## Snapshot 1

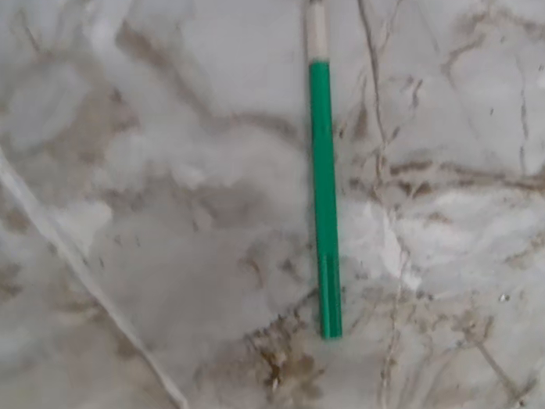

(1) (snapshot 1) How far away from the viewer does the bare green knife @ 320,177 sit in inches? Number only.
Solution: 7.5
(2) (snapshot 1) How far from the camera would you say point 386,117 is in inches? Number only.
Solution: 8.0
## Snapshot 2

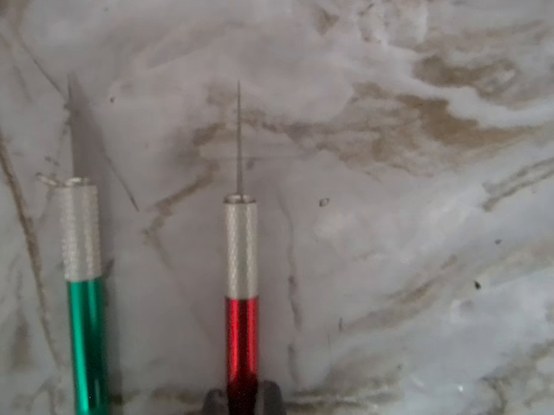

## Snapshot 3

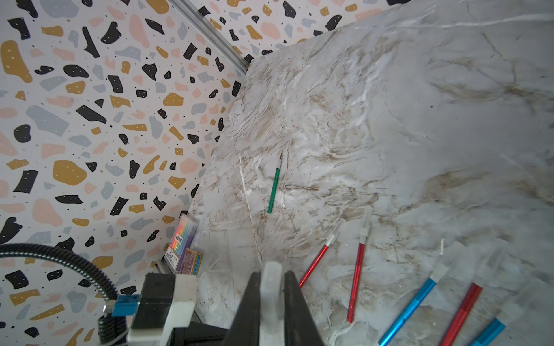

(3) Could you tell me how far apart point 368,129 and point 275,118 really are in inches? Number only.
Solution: 9.7
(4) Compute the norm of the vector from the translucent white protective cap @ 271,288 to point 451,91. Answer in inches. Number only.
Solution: 13.8
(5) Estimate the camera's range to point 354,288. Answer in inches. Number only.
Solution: 10.3
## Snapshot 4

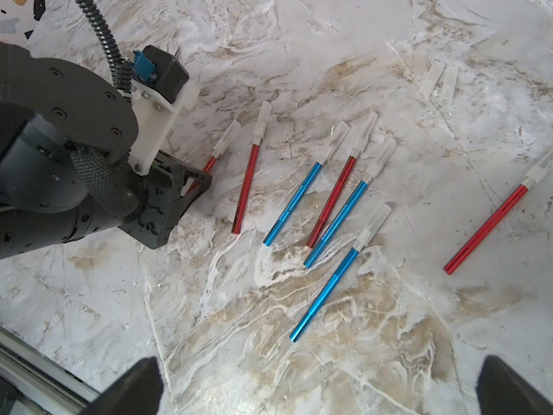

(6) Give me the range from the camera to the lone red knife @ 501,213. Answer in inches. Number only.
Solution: 9.9
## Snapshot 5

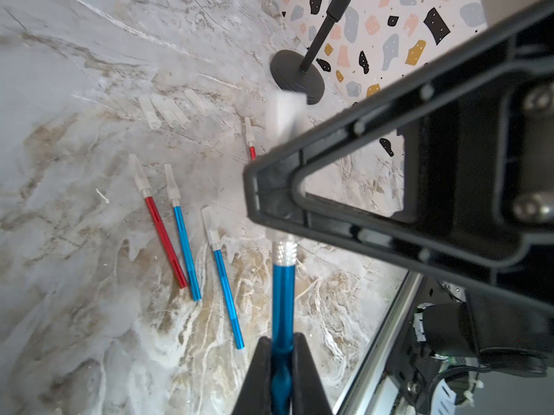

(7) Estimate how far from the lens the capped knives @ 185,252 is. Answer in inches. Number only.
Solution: 9.3
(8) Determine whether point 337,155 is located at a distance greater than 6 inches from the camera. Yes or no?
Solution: No
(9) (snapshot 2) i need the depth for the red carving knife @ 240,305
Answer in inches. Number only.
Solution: 3.8
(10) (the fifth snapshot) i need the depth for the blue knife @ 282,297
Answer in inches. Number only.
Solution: 3.5
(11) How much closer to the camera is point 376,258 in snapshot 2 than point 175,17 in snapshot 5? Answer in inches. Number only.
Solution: 11.0
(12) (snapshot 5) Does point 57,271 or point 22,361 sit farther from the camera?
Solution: point 57,271
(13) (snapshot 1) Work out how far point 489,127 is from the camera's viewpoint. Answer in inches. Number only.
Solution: 8.2
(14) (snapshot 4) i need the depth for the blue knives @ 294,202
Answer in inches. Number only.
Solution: 13.0
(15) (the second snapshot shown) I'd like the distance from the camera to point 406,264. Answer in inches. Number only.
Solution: 4.0
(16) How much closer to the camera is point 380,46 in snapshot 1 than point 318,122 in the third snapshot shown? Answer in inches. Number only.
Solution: 7.7
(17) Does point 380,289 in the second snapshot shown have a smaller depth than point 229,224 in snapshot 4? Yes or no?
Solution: Yes
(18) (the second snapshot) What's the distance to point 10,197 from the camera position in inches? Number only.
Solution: 3.5
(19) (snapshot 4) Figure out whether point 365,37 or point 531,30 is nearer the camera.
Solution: point 531,30
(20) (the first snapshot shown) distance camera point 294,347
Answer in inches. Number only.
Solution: 7.1
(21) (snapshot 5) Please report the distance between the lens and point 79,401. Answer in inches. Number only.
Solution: 6.5
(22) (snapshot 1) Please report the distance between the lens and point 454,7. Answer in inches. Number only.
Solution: 8.6
